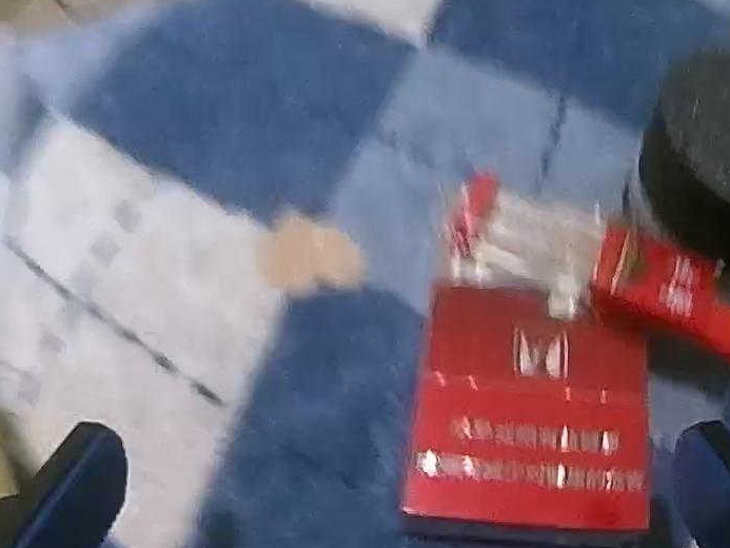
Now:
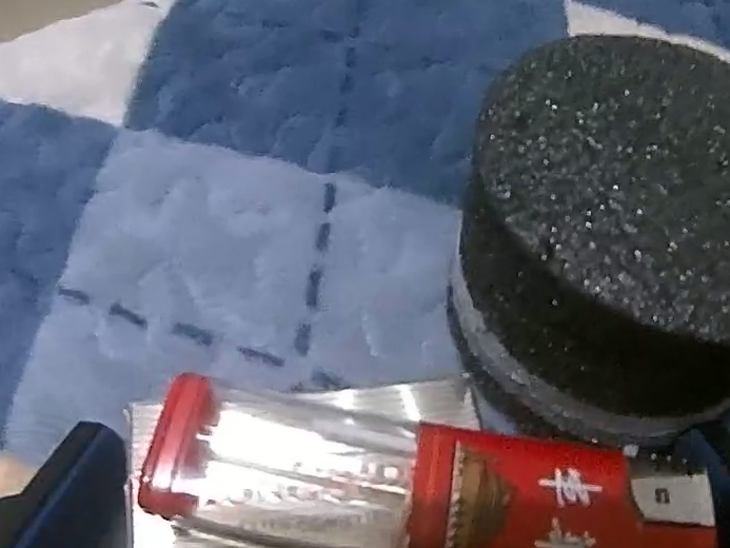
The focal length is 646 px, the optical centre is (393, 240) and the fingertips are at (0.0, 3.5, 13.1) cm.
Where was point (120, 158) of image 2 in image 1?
[421, 61]
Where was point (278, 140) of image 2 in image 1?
[530, 69]
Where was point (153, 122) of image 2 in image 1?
[444, 41]
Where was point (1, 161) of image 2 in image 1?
[327, 48]
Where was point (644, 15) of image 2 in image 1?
out of view
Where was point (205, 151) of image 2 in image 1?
[480, 66]
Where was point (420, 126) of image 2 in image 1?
[624, 79]
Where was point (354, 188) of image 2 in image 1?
[577, 107]
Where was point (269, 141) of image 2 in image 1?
[523, 69]
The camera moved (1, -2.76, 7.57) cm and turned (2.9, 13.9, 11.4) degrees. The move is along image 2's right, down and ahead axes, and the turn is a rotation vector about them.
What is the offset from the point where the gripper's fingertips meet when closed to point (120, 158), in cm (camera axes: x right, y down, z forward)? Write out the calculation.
Same point in image 1: (421, 61)
Lens distortion: too large to triangulate
Depth by eye ≈ 14.5 cm
Right of the camera ≈ -6.6 cm
Down from the camera ≈ -2.0 cm
From the fingertips = (right, down, depth) - fingertips = (-6.6, -2.0, 14.5) - (0.0, 3.5, 13.1) = (-6.6, -5.5, 1.4) cm
Would the fingertips close on that exact spot? no
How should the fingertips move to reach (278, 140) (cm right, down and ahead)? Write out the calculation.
Same point in image 1: (530, 69)
Lens distortion: too large to triangulate
Depth by eye ≈ 15.2 cm
Right of the camera = (x - centre x) × depth / focal length = (278 - 393) × 15.2 / 646 = -2.7 cm
Down from the camera = (y - centre y) × depth / focal length = (140 - 240) × 15.2 / 646 = -2.4 cm
From the fingertips = (right, down, depth) - fingertips = (-2.7, -2.4, 15.2) - (0.0, 3.5, 13.1) = (-2.7, -5.9, 2.1) cm
Would the fingertips close on that exact spot? no
